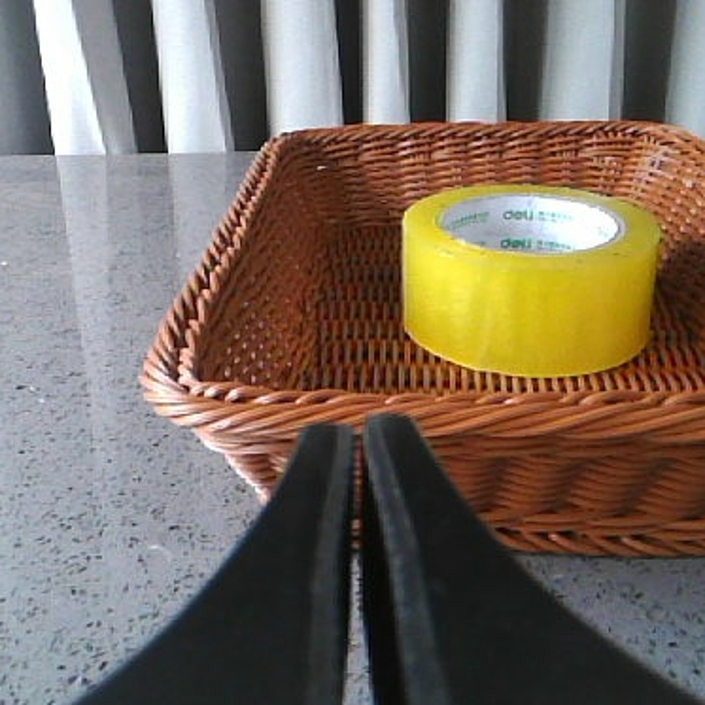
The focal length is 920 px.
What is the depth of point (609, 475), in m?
0.27
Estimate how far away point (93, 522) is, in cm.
31.9
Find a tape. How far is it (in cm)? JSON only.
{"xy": [528, 278], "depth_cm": 36.0}
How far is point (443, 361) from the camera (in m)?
0.40
